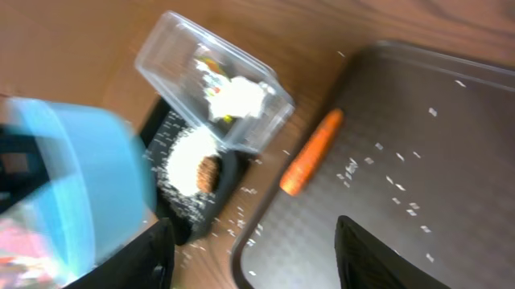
Does the end effector need a leftward or rightward shift to align with the carrot?
a: left
b: right
b: right

Would the carrot remain out ahead of the end effector after it moves 200 mm forward?
a: No
b: Yes
b: Yes

